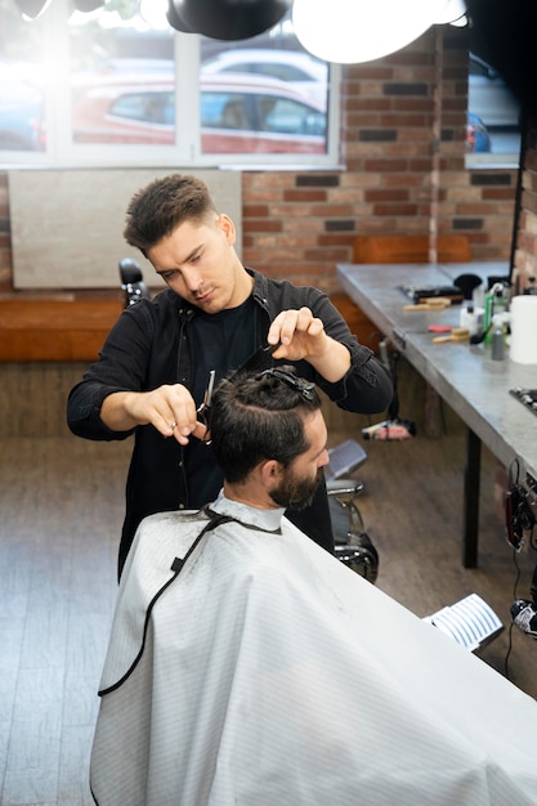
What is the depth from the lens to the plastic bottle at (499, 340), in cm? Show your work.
Opposite edges: (498, 314), (498, 361)
True size across the view ≈ 14.9 cm
Size in the image = 361 - 314 = 47 px
Focal length ≈ 1180 px
Distance = focal length * true size / size in the image = 1180 * 14.9 / 47 = 374.1 cm
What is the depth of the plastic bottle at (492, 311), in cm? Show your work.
Opposite edges: (492, 286), (488, 341)
True size across the view ≈ 19.0 cm
Size in the image = sqrt((492 - 488)^2 + (341 - 286)^2) = 55 px
Distance = focal length * true size / size in the image = 1180 * 19.0 / 55 = 407.6 cm
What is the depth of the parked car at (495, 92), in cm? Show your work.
Opposite edges: (471, 52), (517, 126)
True size across the view ≈ 33.6 cm
Size in the image = sqrt((517 - 471)^2 + (126 - 52)^2) = 87 px
Distance = focal length * true size / size in the image = 1180 * 33.6 / 87 = 455.7 cm
